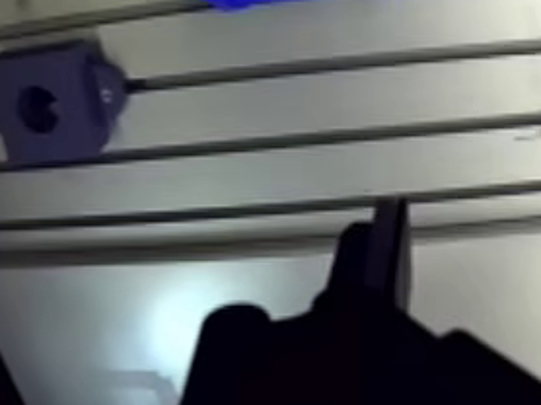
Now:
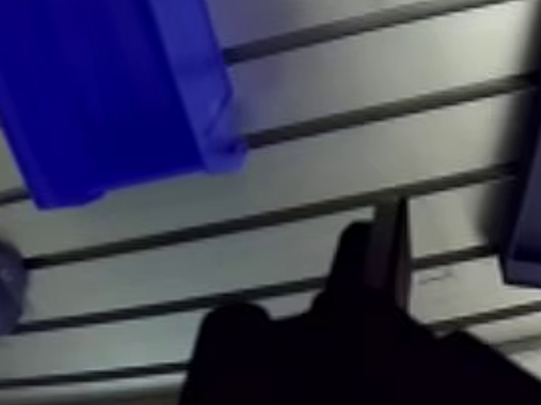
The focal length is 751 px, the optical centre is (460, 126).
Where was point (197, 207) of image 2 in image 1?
[325, 39]
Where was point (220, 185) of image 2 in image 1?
[353, 20]
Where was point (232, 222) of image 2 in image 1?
[352, 61]
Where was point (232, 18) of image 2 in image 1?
out of view
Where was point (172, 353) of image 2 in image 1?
[257, 193]
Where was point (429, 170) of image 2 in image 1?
out of view
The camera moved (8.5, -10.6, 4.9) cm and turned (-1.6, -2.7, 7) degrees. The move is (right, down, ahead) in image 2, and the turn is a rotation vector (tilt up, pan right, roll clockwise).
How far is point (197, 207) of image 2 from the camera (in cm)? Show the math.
In image 1: (325, 39)
Lens distortion: too large to triangulate
Depth by eye ≈ 41.8 cm
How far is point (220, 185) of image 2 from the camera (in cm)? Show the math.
In image 1: (353, 20)
Lens distortion: too large to triangulate
Depth by eye ≈ 41.4 cm
